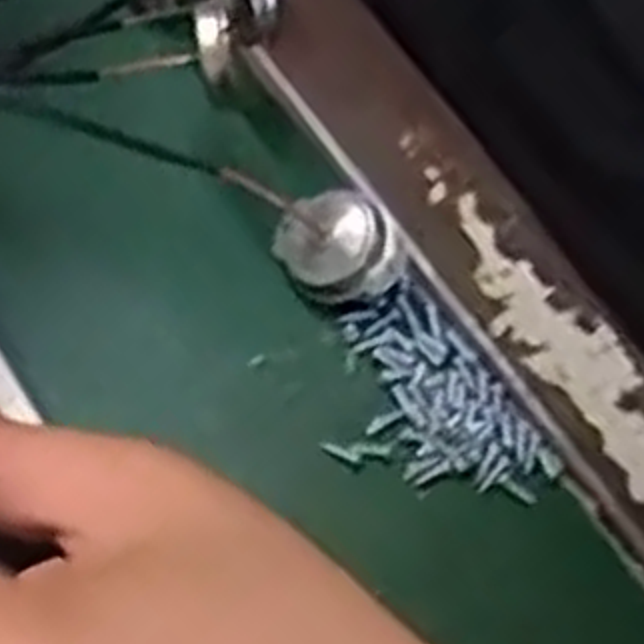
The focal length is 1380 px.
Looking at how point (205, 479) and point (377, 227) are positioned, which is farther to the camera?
point (377, 227)

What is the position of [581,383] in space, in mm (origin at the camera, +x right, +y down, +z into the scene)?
(61, 15, 337)

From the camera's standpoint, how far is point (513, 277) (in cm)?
35.0

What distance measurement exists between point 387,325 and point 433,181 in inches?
1.75

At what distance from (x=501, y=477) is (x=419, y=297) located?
5.0 cm

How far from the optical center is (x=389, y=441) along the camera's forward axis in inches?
12.72

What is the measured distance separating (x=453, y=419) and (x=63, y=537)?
0.126 m

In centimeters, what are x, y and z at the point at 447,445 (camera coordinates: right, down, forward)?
(2.9, 2.9, 32.4)

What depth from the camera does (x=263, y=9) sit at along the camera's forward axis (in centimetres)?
33.5

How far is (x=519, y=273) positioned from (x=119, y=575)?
0.561 ft

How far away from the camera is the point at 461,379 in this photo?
1.097ft

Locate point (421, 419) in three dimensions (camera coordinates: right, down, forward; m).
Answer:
(0.023, 0.023, 0.327)

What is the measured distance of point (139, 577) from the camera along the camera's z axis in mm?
207

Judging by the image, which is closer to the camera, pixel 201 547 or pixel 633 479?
pixel 201 547

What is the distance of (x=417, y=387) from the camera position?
1.087 feet

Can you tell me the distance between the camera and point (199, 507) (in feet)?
0.726

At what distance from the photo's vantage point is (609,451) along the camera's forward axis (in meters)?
0.330

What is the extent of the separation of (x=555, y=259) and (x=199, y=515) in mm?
165

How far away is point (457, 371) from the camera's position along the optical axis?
0.335 metres

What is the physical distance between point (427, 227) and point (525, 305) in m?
0.032

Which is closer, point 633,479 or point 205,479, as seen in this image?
point 205,479
